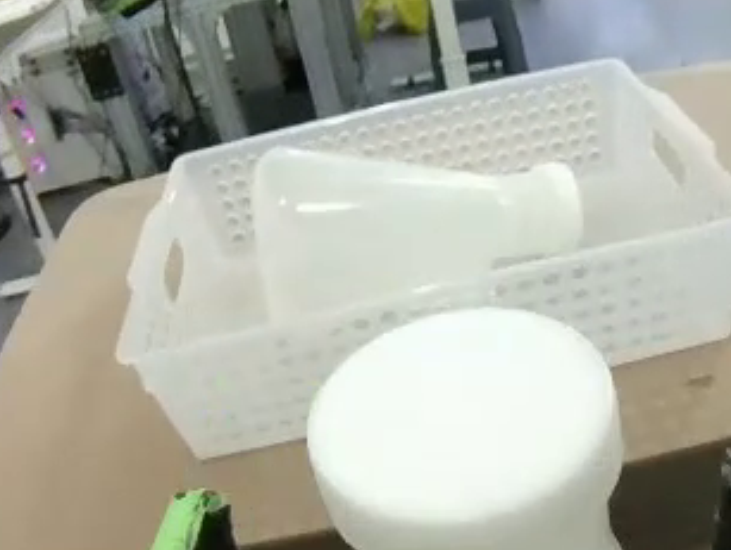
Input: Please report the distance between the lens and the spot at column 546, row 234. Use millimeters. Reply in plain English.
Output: The camera sees the spot at column 546, row 234 at a depth of 442 mm.
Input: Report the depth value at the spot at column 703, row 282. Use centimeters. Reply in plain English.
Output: Relative to the camera, the spot at column 703, row 282 sits at a depth of 36.1 cm.
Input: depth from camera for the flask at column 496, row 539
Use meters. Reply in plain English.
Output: The depth of the flask at column 496, row 539 is 0.107 m.
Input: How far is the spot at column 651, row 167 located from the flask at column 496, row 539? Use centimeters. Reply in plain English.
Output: The flask at column 496, row 539 lies at a distance from the spot at column 651, row 167 of about 40.0 cm.
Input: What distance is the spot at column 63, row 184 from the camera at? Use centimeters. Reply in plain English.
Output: The camera sees the spot at column 63, row 184 at a depth of 306.4 cm.
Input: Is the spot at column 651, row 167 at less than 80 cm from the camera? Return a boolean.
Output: true
